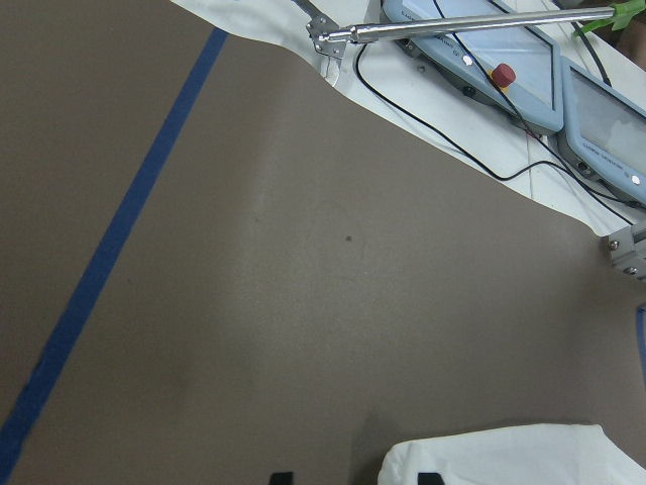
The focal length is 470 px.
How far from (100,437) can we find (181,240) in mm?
97

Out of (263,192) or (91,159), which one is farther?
(263,192)

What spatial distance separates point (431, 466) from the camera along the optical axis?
0.251m

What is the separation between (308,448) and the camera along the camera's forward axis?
0.225 m

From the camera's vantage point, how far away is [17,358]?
18.7 centimetres

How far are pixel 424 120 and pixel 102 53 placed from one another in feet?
1.271

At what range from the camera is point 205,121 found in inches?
11.05

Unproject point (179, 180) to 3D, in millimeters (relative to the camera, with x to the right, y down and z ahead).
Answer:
(-79, -35, 256)

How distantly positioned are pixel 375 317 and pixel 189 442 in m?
0.123

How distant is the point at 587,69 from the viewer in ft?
2.785

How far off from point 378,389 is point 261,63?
0.743ft

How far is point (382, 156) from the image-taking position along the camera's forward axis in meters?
0.340

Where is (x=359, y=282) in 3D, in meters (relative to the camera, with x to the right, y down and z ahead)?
(0.022, 0.022, 0.282)

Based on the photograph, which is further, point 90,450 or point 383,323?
point 383,323

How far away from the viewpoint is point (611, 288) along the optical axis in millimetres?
401

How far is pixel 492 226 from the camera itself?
0.363 metres

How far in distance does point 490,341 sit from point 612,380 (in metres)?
0.120

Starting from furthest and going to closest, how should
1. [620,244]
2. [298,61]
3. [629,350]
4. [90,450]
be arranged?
[620,244] → [629,350] → [298,61] → [90,450]

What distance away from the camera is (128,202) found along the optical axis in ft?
0.777

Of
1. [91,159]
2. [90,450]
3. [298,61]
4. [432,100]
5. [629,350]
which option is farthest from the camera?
[432,100]

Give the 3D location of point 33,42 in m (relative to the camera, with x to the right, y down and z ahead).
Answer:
(-0.155, -0.109, 0.250)

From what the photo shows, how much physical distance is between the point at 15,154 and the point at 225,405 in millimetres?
154

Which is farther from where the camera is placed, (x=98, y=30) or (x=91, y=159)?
(x=98, y=30)
